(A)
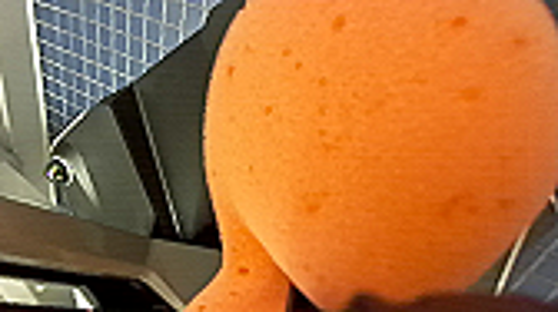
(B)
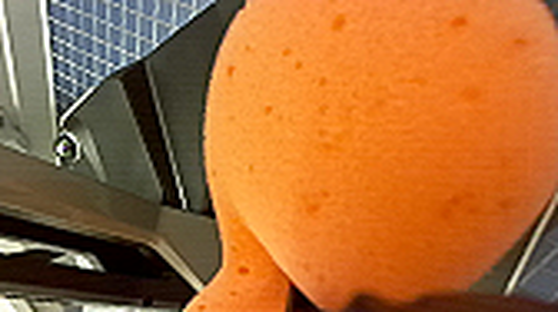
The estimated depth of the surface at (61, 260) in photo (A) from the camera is 18.4 cm.
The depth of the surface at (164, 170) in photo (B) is 42.2 cm.
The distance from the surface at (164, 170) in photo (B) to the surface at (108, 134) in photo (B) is 11.3 cm.
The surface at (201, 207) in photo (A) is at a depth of 40.8 cm.
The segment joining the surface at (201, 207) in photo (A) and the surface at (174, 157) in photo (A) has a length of 8.2 cm.
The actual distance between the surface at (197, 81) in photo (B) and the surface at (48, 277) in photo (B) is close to 27.8 cm.
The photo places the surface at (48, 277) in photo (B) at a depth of 17.6 cm.
